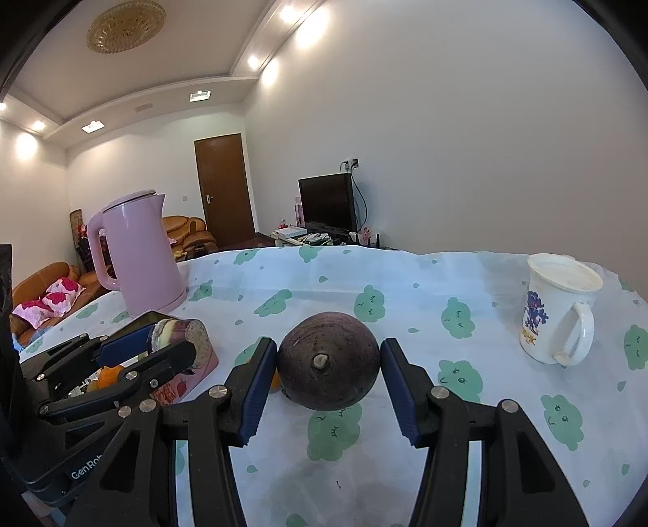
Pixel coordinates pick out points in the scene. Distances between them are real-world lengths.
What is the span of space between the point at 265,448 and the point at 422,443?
146mm

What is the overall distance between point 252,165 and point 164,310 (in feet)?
13.291

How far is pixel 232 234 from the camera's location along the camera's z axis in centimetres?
422.0

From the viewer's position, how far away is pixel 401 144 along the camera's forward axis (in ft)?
4.356

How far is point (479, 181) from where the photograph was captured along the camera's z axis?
3.283 ft

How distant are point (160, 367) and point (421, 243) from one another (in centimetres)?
152.6

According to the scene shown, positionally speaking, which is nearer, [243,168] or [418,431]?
[418,431]

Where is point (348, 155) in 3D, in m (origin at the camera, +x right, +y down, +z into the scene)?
(0.160, -0.966, 1.771)

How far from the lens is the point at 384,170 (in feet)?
5.002

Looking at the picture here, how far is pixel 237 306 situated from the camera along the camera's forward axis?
391 millimetres

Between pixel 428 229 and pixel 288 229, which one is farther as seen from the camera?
pixel 288 229

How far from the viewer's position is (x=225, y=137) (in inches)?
144.32

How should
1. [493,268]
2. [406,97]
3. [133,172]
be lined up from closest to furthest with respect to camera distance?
1. [493,268]
2. [406,97]
3. [133,172]

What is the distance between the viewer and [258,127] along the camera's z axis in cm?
315.0

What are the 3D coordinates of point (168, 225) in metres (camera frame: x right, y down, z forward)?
(-2.499, -0.842, 3.263)

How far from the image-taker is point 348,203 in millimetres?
1753

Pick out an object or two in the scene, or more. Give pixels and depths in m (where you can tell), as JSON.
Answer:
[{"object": "dark television", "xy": [326, 203], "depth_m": 1.984}, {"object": "brown door", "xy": [222, 191], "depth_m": 3.925}, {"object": "pink kettle", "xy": [137, 251], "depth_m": 0.341}, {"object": "white mug", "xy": [559, 312]}, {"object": "round dark-purple fruit", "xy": [329, 361], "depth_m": 0.099}]

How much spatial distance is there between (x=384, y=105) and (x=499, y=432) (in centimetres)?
174.5
